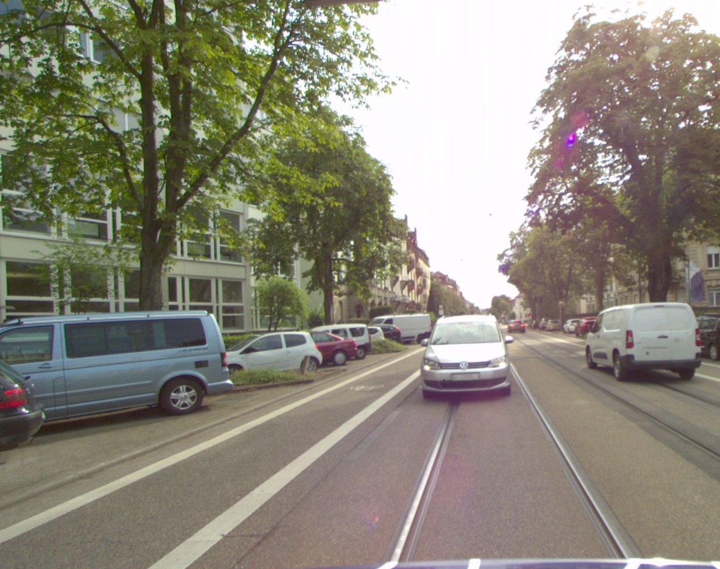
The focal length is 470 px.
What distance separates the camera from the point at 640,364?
27.5 ft

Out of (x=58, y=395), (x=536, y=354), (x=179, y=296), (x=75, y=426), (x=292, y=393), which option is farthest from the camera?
(x=179, y=296)

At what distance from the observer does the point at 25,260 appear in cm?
2035

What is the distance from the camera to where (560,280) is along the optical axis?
160ft

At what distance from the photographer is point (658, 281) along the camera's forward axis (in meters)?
20.4

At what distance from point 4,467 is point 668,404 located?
33.4 feet

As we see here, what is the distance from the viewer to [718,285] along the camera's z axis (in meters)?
37.5

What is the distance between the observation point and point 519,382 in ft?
37.9

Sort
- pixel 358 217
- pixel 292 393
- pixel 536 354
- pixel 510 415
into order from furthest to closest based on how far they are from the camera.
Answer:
pixel 358 217 → pixel 536 354 → pixel 292 393 → pixel 510 415

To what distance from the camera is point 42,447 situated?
863 cm

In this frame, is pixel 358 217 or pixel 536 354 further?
pixel 358 217

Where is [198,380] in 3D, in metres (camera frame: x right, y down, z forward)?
(-2.86, 1.85, 9.86)

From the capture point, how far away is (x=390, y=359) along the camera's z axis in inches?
869

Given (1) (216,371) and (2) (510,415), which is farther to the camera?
(1) (216,371)

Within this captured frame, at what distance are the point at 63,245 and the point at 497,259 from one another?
2232 inches

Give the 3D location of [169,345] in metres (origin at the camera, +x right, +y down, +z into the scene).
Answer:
(-3.29, 1.17, 9.76)

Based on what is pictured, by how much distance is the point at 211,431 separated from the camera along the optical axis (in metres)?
8.58

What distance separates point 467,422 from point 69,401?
21.2 feet

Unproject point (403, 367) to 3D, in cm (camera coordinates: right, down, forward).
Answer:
(182, 313, 1792)

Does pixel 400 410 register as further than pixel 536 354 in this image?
No

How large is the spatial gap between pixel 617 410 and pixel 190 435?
7.13 metres

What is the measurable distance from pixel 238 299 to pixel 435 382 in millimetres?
21997

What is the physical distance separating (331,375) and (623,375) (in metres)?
9.02
